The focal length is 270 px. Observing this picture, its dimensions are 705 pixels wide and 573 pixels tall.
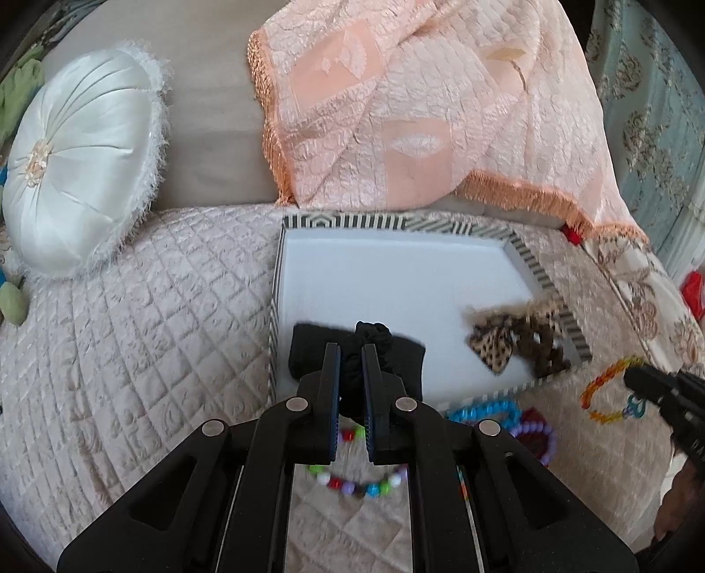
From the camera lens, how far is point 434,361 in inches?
9.13

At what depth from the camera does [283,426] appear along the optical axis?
72 mm

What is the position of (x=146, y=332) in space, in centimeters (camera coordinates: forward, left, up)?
(21.9, 20.7, -4.4)

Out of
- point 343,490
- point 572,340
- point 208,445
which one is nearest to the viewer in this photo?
point 208,445

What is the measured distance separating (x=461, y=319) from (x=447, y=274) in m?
0.068

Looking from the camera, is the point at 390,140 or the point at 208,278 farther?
the point at 390,140

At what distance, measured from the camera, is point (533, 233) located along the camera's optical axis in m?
0.441

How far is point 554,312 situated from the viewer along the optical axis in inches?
9.90

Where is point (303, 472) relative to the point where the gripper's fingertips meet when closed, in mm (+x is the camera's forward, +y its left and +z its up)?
(29, 32, -96)

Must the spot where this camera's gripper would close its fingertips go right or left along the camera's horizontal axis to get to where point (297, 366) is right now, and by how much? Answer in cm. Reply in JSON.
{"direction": "left", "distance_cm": 3.6}

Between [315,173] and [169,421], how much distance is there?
0.353 metres

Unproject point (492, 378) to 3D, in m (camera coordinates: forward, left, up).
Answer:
(0.224, -0.138, -0.085)

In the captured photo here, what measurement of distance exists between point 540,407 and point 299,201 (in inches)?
16.10

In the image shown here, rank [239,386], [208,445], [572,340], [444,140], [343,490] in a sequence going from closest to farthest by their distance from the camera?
[208,445]
[343,490]
[239,386]
[572,340]
[444,140]

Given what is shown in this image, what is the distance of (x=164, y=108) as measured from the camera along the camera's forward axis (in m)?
0.249

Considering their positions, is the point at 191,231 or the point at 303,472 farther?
the point at 191,231

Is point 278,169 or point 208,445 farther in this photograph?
point 278,169

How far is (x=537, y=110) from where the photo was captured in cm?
30.3

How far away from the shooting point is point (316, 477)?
156mm

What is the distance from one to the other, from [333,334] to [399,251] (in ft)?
0.550

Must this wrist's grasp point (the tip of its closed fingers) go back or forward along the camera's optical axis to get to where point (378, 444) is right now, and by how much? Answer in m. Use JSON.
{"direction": "back", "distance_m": 0.062}

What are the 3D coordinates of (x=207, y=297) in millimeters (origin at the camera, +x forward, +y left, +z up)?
(261, 150, -9)

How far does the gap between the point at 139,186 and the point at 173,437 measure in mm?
293

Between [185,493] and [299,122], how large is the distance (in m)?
0.373

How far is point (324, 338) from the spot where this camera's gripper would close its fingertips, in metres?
0.074

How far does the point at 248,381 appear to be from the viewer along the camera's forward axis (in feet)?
0.673

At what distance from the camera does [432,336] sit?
0.251m
